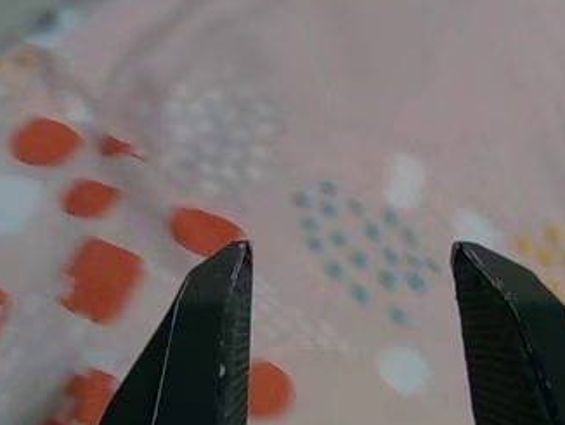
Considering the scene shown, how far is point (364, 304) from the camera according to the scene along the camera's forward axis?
0.258m

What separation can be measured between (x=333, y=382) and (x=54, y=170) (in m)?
0.133

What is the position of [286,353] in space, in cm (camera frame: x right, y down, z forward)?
(0.2, 4.6, 23.6)

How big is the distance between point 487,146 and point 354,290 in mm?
112

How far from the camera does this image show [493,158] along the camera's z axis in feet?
1.055

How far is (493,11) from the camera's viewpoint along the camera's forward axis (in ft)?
1.287

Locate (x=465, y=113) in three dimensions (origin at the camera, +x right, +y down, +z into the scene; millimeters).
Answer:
(89, -48, 334)

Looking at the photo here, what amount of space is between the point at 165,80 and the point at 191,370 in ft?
0.829

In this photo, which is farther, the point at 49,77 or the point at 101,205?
the point at 49,77

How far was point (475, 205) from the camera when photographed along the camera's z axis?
30.3 centimetres

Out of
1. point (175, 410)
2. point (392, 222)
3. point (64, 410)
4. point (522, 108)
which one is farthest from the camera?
point (522, 108)

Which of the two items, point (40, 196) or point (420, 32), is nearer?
point (40, 196)

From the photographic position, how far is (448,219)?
294 mm

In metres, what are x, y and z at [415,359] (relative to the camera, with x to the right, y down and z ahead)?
(0.047, 0.052, 0.251)

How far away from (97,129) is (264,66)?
8.2 centimetres

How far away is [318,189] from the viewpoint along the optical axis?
28.6 centimetres

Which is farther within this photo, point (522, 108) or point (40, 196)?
point (522, 108)

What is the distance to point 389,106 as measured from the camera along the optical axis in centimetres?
32.5

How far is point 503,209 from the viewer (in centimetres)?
30.6

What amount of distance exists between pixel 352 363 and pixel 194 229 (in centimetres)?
7.4

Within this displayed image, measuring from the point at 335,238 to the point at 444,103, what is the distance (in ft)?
0.346

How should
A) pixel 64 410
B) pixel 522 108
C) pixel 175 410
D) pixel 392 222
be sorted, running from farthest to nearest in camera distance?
pixel 522 108 → pixel 392 222 → pixel 64 410 → pixel 175 410

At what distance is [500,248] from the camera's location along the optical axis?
294mm
